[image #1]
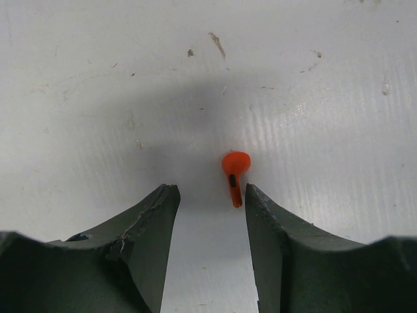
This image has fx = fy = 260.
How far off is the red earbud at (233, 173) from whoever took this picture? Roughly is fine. 6 in
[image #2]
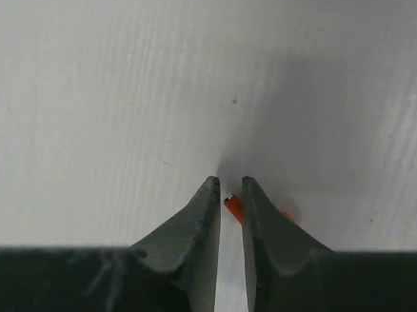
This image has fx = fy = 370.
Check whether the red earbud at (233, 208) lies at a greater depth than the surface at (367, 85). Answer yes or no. Yes
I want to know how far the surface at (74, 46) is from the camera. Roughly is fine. 6 in
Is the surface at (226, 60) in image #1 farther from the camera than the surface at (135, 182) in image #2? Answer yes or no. No
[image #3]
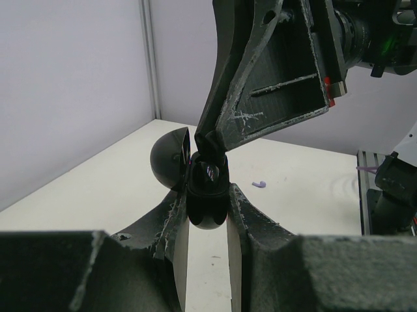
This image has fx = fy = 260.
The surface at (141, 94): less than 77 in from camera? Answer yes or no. Yes
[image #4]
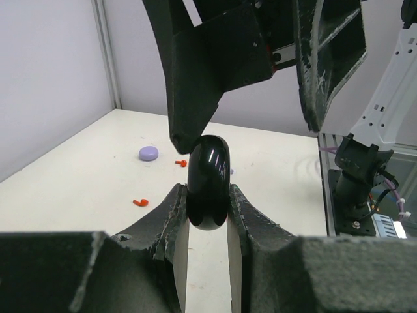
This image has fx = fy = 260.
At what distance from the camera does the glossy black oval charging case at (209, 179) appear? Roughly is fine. 4 in
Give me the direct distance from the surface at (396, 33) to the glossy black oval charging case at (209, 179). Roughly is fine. 30 in
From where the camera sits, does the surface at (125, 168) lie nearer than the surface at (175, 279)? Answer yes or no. No
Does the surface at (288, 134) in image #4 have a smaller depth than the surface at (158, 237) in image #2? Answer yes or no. No
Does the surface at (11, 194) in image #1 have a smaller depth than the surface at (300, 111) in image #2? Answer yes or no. No
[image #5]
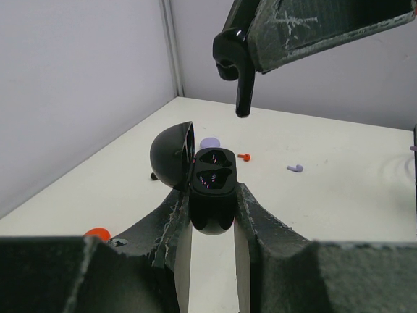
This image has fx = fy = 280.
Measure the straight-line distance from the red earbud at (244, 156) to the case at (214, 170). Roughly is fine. 21 in
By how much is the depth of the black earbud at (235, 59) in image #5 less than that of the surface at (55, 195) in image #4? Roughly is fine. 17 in
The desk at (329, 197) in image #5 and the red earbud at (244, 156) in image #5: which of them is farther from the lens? The red earbud
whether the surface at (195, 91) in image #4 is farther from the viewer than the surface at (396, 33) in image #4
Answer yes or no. No
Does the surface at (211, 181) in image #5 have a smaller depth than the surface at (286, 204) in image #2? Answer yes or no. Yes
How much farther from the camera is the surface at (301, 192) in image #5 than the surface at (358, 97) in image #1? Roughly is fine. 16 in
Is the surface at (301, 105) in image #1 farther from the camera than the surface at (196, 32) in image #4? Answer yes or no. No
